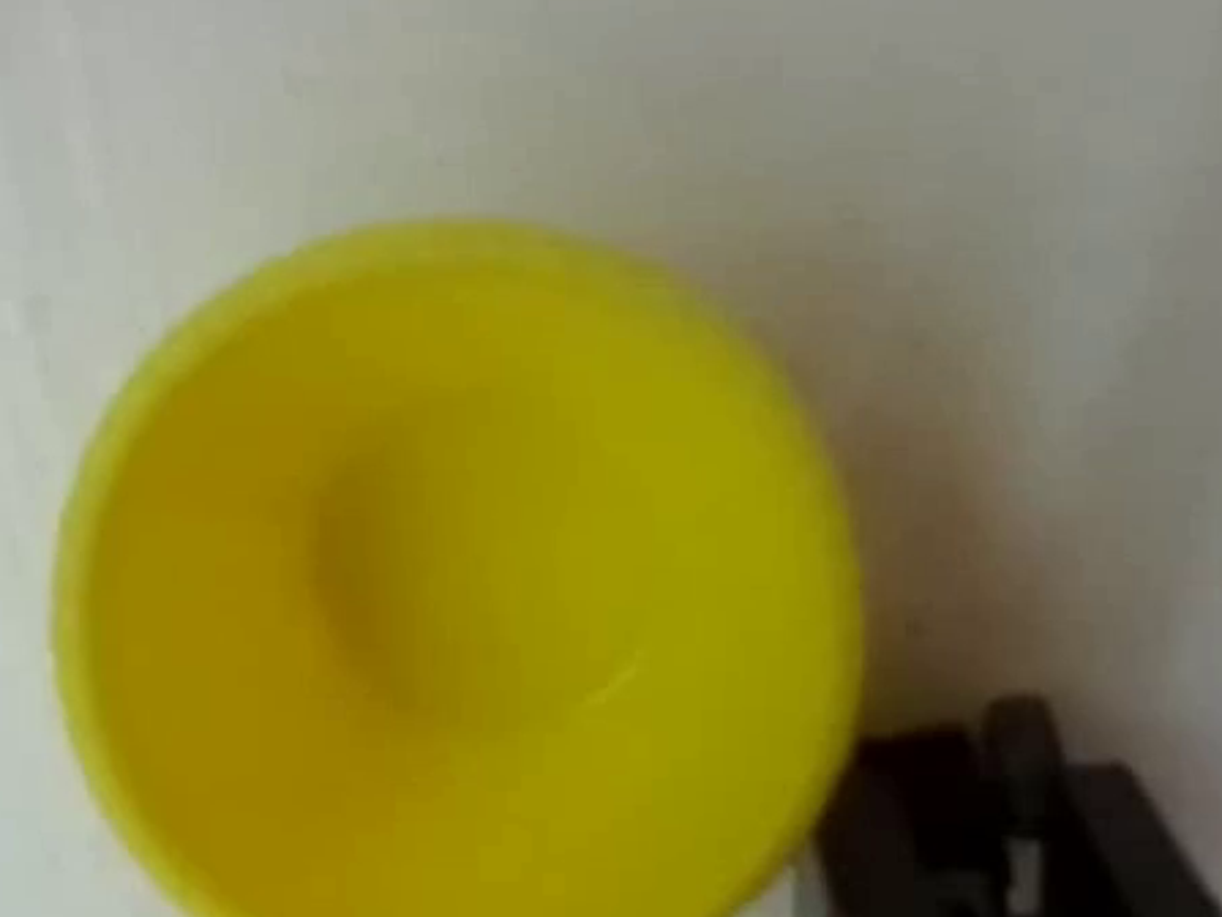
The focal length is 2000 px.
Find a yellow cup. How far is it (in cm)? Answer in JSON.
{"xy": [456, 585], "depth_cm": 16.9}
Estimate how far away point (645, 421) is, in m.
0.157
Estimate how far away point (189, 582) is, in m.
0.154
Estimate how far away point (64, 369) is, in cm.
17.4
